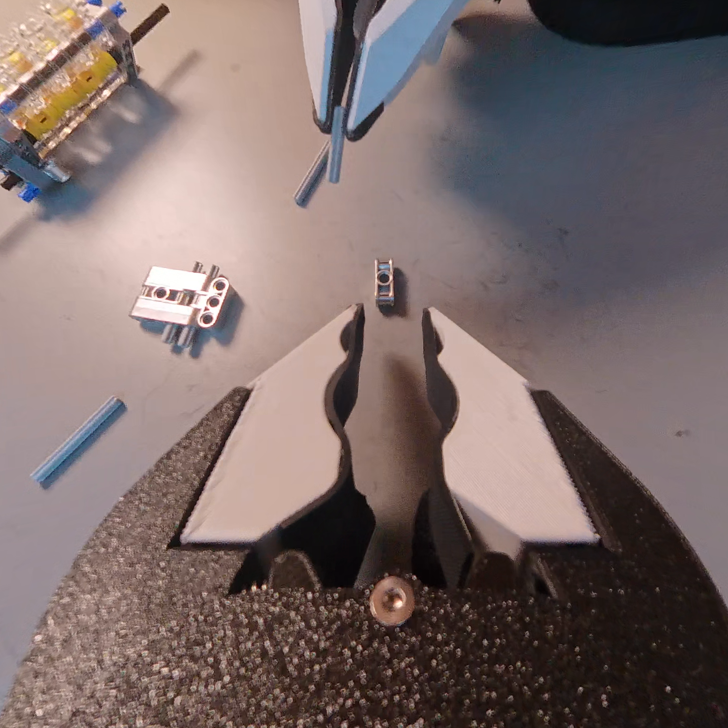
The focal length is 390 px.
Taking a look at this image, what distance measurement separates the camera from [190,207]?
20.0cm

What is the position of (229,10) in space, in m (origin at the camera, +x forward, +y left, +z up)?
(0.245, 0.082, 0.219)

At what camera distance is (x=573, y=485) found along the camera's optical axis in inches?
2.74

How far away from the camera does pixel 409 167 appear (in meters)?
0.19

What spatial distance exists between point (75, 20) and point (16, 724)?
26.2cm

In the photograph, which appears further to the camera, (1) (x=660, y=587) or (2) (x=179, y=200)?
(2) (x=179, y=200)

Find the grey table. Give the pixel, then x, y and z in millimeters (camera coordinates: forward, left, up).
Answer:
(614, 241), at (169, -117, 57)

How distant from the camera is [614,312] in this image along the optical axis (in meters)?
0.16

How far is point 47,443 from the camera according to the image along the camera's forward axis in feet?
0.55

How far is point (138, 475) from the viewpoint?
0.16 metres

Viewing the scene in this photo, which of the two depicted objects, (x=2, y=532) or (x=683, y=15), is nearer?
(x=2, y=532)

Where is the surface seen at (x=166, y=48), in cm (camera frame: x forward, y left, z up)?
(23.8, 11.5, 18.7)

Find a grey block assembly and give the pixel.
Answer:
(184, 299)

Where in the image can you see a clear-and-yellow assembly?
(41, 90)

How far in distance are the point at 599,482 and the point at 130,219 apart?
8.85 inches

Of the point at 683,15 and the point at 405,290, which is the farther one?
the point at 683,15

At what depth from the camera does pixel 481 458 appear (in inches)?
3.00

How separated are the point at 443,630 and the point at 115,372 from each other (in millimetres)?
173

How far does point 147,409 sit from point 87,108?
0.17 m

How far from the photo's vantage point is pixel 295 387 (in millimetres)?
99

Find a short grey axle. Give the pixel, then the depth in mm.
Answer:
(335, 145), 132 mm
